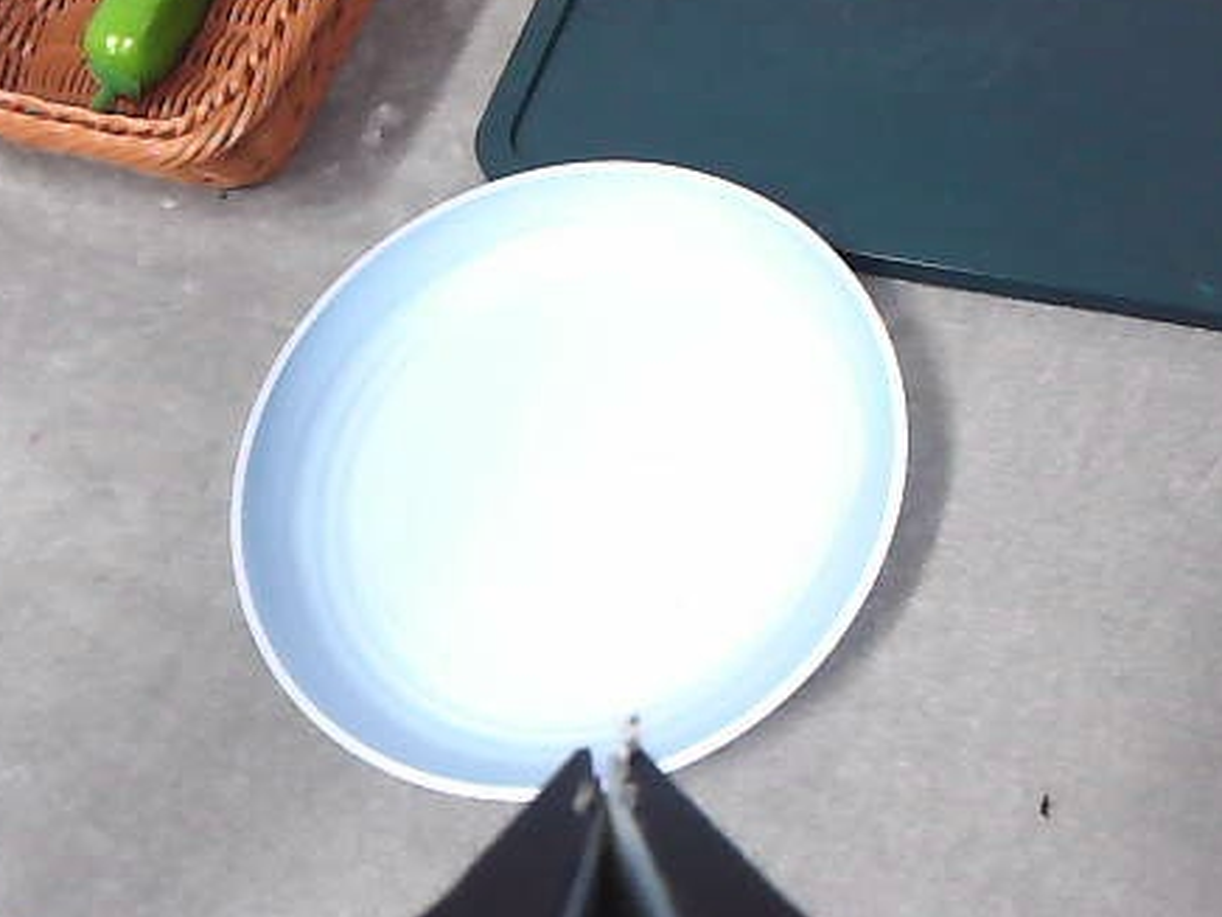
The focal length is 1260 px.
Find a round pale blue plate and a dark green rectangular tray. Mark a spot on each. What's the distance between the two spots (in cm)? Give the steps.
Round pale blue plate: pixel (573, 472), depth ≈ 38.2 cm
Dark green rectangular tray: pixel (968, 79), depth ≈ 39.4 cm
Offset across the image ≈ 17.3 cm
Depth offset = 39.4 - 38.2 = 1.2 cm
Total distance = sqrt(offset across the image^2 + depth offset^2) = sqrt(17.3^2 + 1.2^2) = 17.3 cm
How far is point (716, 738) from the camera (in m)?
0.332
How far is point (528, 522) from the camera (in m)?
0.380
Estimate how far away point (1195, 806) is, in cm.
30.7
